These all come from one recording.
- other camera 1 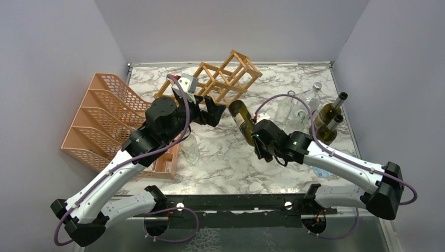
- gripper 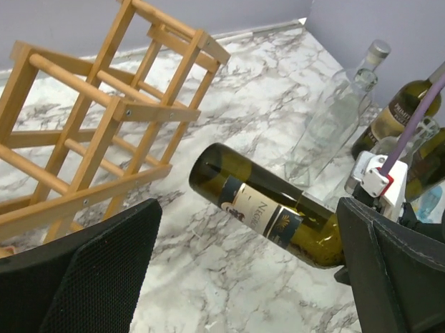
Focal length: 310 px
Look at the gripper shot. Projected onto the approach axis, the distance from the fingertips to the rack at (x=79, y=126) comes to 0.236 m.
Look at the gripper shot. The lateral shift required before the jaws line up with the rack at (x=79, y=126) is 0.246 m left.
